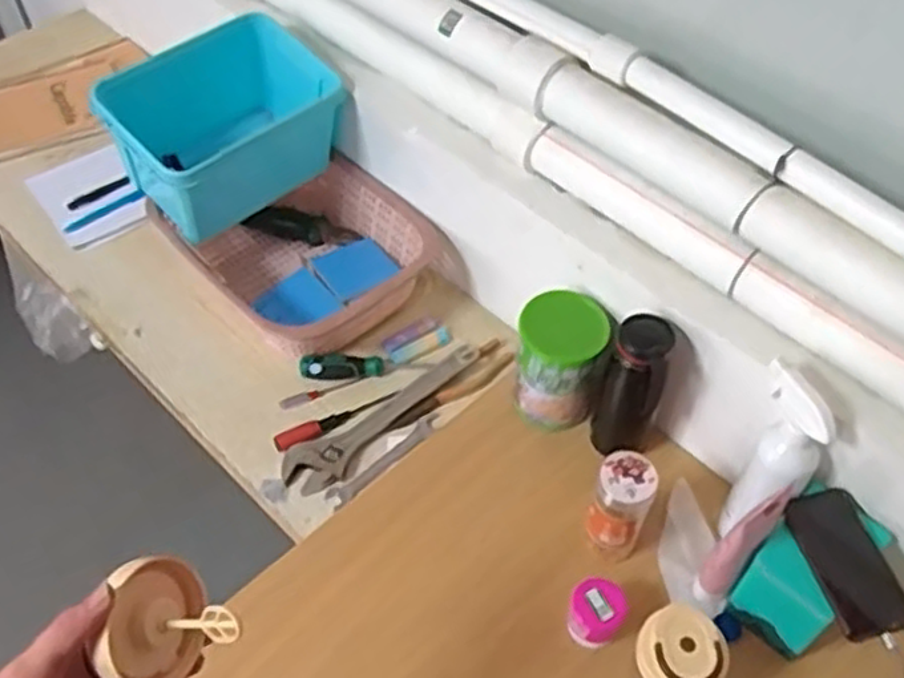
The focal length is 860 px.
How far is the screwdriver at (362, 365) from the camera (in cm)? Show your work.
Opposite edges: (299, 361), (412, 361)
Actual size across the view ≈ 14.7 cm
Size in the image = 412 − 299 = 113 px
Distance = focal length × actual size / size in the image = 860 × 14.7 / 113 = 111.9 cm
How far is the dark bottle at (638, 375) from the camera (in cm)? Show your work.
Opposite edges: (649, 313), (607, 455)
Actual size across the view ≈ 16.5 cm
Size in the image = √((649 − 607)² + (455 − 313)²) = 148 px
Distance = focal length × actual size / size in the image = 860 × 16.5 / 148 = 95.9 cm
